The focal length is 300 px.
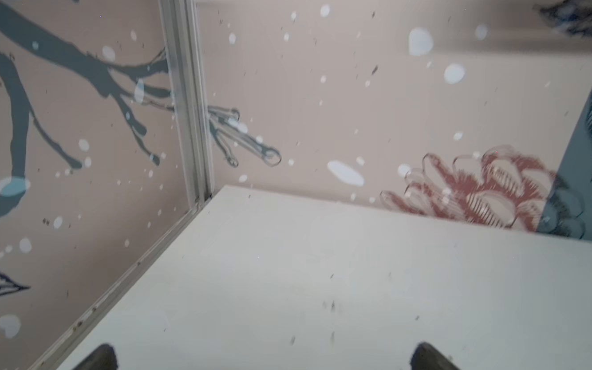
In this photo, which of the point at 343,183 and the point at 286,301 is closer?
the point at 286,301

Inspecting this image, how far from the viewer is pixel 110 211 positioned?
38.2 centimetres

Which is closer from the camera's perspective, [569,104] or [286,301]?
[286,301]

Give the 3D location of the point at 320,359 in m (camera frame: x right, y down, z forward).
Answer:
(0.021, 0.152, 0.283)

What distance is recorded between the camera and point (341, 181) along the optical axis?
525mm

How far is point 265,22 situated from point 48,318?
0.462m

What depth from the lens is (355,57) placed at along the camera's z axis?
0.449m

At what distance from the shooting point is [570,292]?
1.241ft

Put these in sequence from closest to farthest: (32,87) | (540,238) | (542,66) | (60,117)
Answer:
(32,87)
(60,117)
(542,66)
(540,238)

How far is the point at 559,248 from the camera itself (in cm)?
44.7

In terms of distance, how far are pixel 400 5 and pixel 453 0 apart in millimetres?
62

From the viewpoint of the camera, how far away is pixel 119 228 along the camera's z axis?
401mm

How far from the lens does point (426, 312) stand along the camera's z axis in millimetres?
338

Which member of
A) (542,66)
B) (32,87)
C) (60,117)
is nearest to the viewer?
(32,87)

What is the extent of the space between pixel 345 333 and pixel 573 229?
38.7 centimetres

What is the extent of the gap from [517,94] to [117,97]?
527 millimetres

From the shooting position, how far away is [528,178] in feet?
1.523

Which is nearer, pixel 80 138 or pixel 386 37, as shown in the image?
pixel 80 138

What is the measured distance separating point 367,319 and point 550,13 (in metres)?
0.397

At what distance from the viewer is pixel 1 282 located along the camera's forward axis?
26.0 cm

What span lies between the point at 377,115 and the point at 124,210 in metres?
0.399

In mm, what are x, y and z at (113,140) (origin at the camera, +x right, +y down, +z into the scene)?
(-245, -55, 374)

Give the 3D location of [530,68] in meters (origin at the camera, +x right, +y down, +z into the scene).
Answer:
(0.291, -0.137, 0.417)
